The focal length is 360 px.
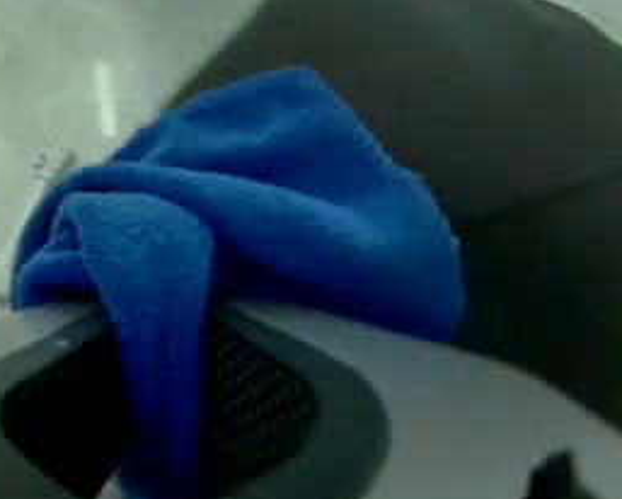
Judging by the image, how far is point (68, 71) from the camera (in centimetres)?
75.4

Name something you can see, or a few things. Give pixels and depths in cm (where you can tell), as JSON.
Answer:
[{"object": "blue cloth", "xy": [255, 204], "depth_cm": 10.0}, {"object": "backpack", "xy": [569, 194]}]

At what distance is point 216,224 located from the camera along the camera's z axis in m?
0.099

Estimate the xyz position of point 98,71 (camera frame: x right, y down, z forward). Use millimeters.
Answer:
(-558, -458, 780)

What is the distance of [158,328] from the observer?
9.2 centimetres

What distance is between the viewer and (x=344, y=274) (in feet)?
0.362

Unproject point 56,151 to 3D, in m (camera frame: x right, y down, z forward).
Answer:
(-0.563, -0.190, 0.670)

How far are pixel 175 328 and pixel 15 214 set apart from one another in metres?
0.811

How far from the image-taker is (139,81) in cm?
80.7

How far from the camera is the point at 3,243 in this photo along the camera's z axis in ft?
2.025

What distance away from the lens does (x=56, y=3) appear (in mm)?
797

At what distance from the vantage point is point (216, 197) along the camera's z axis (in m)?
0.097
